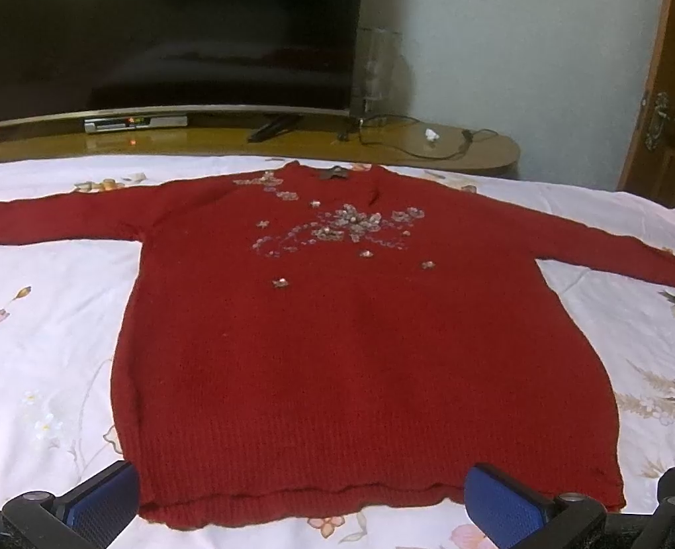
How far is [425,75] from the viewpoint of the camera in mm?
1366

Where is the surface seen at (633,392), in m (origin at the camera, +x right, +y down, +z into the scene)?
(0.274, 0.097, 0.390)

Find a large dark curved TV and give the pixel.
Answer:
[142,2]

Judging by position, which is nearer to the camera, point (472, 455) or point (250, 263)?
point (472, 455)

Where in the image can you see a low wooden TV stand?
(172,145)

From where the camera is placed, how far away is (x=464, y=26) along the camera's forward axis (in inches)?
50.46

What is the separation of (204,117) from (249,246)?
0.791 m

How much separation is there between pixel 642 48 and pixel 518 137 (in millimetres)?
568

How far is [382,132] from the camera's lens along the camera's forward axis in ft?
4.108

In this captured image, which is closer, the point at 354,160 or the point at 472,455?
the point at 472,455

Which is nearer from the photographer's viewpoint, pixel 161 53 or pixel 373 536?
pixel 373 536

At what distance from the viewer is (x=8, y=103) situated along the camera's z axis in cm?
104.8

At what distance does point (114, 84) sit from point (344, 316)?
0.984m

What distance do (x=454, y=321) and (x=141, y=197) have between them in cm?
41.4

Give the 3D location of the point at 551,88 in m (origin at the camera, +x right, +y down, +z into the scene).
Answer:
(0.662, -0.592, 1.373)

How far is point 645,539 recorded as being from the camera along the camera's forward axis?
6.8 cm

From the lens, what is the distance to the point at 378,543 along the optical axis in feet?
0.846

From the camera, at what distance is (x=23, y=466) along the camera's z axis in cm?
25.7

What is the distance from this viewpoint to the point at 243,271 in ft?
1.568
